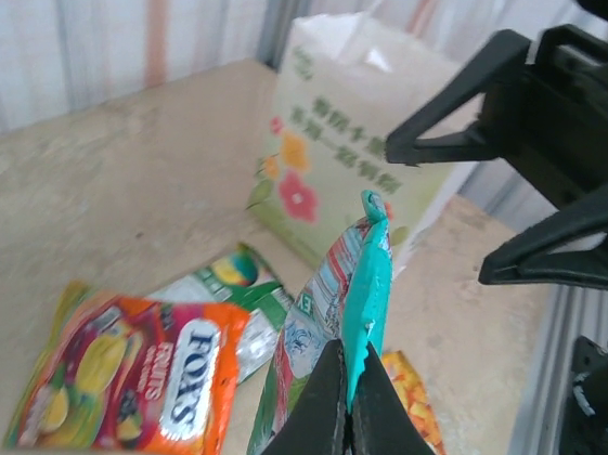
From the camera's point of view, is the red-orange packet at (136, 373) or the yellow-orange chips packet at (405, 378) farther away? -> The yellow-orange chips packet
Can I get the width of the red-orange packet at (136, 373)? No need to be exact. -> 16 cm
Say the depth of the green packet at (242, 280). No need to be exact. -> 45 cm
